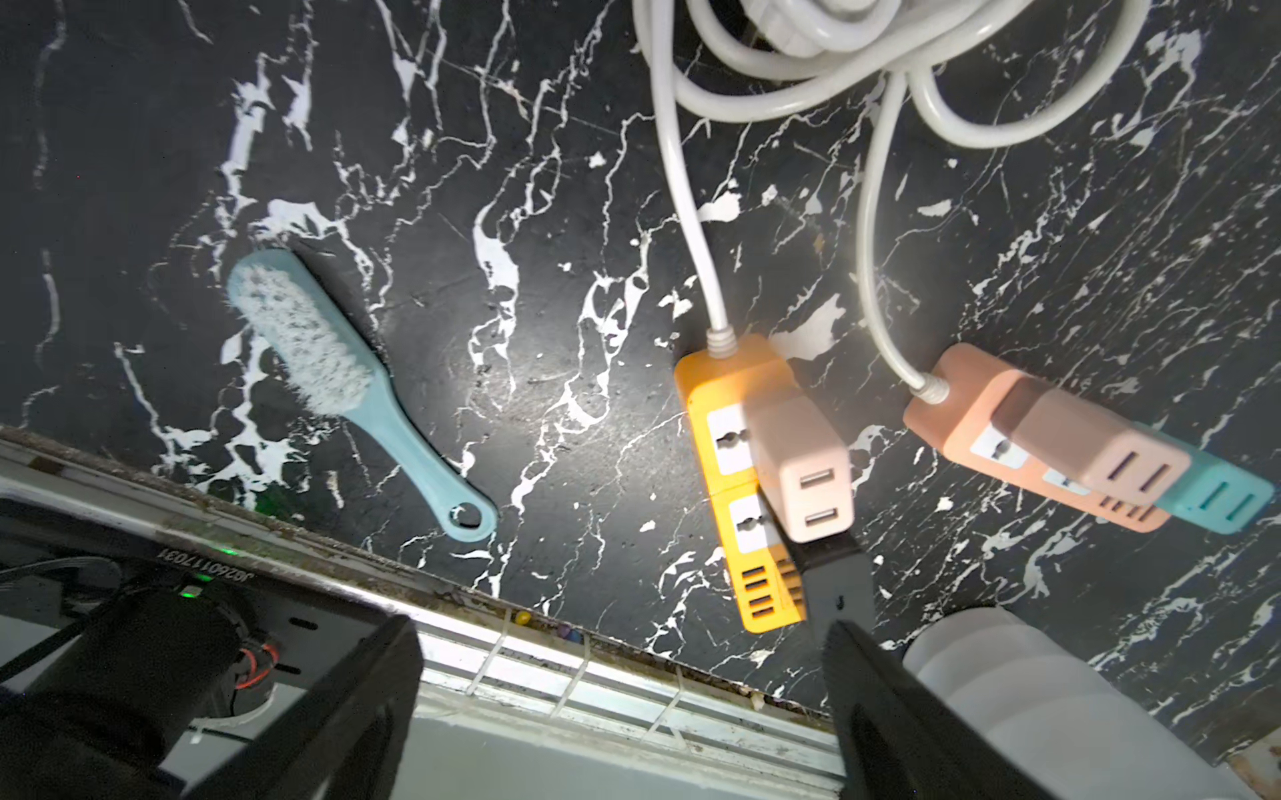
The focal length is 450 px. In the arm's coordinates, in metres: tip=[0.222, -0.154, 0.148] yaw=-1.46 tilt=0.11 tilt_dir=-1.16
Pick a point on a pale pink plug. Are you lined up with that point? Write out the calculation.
Pale pink plug: pixel (796, 442)
Going straight down, the gripper lands at: (595, 374)
Offset right in the image ≈ 0.071 m
Offset up in the image ≈ 0.001 m
Image right, in the arm's axes = (cos(yaw), sin(yaw)) = (cos(-1.46), sin(-1.46)) = (0.111, -0.994)
Image up, in the arm's axes = (-sin(yaw), cos(yaw)) = (0.994, 0.111)
Move = offset right × image right + offset up × image up = 0.071 × (0.111, -0.994) + 0.001 × (0.994, 0.111) = (0.009, -0.070) m
New position = tip + move = (0.222, -0.154) + (0.009, -0.070) = (0.231, -0.224) m
Distance to move = √(0.009² + (-0.070)²) = 0.071 m
Lined up (within 0.02 m)? 0.071 ≥ 0.02, so no
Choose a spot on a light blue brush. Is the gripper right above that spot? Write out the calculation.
Light blue brush: pixel (332, 373)
Going straight down, the gripper lands at: (595, 374)
Offset right in the image ≈ -0.114 m
Offset up in the image ≈ 0.012 m
Image right, in the arm's axes = (cos(yaw), sin(yaw)) = (cos(-1.46), sin(-1.46)) = (0.111, -0.994)
Image up, in the arm's axes = (-sin(yaw), cos(yaw)) = (0.994, 0.111)
Move = offset right × image right + offset up × image up = -0.114 × (0.111, -0.994) + 0.012 × (0.994, 0.111) = (-0.001, 0.115) m
New position = tip + move = (0.222, -0.154) + (-0.001, 0.115) = (0.221, -0.039) m
Distance to move = √((-0.001)² + 0.115²) = 0.115 m
Lined up (within 0.02 m)? 0.115 ≥ 0.02, so no
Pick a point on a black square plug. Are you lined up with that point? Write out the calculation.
Black square plug: pixel (835, 589)
Going straight down, the gripper lands at: (595, 374)
Offset right in the image ≈ 0.089 m
Offset up in the image ≈ -0.055 m
Image right, in the arm's axes = (cos(yaw), sin(yaw)) = (cos(-1.46), sin(-1.46)) = (0.111, -0.994)
Image up, in the arm's axes = (-sin(yaw), cos(yaw)) = (0.994, 0.111)
Move = offset right × image right + offset up × image up = 0.089 × (0.111, -0.994) + (-0.055) × (0.994, 0.111) = (-0.045, -0.095) m
New position = tip + move = (0.222, -0.154) + (-0.045, -0.095) = (0.177, -0.249) m
Distance to move = √((-0.045)² + (-0.095)²) = 0.105 m
Lined up (within 0.02 m)? 0.105 ≥ 0.02, so no
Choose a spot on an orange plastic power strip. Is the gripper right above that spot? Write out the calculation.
Orange plastic power strip: pixel (720, 387)
Going straight down, the gripper lands at: (595, 374)
Offset right in the image ≈ 0.053 m
Offset up in the image ≈ 0.006 m (measured parallel to the ground, though from here the point appears below the landing spot)
Image right, in the arm's axes = (cos(yaw), sin(yaw)) = (cos(-1.46), sin(-1.46)) = (0.111, -0.994)
Image up, in the arm's axes = (-sin(yaw), cos(yaw)) = (0.994, 0.111)
Move = offset right × image right + offset up × image up = 0.053 × (0.111, -0.994) + 0.006 × (0.994, 0.111) = (0.012, -0.052) m
New position = tip + move = (0.222, -0.154) + (0.012, -0.052) = (0.234, -0.206) m
Distance to move = √(0.012² + (-0.052)²) = 0.053 m
Lined up (within 0.02 m)? 0.053 ≥ 0.02, so no
